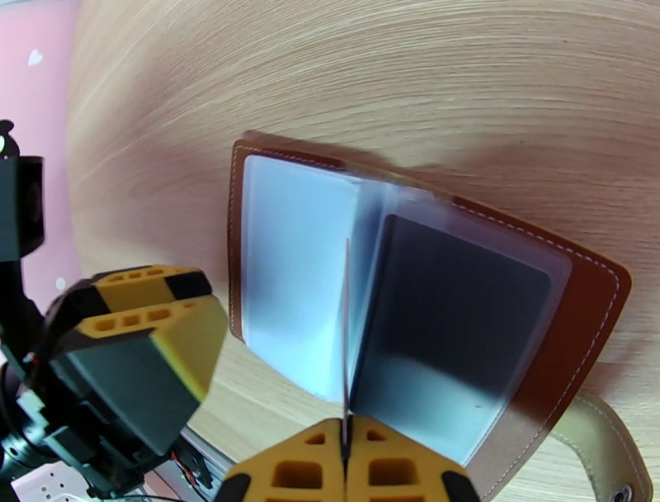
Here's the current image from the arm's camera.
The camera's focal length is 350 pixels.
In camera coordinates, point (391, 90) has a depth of 104 millimeters.
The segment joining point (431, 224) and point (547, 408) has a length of 69 millimeters.
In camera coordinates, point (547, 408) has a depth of 86 millimeters.
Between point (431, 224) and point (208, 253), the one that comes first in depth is point (431, 224).
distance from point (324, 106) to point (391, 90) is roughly 28 millimeters
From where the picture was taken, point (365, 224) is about 111 millimeters away.
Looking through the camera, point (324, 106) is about 120 millimeters away.
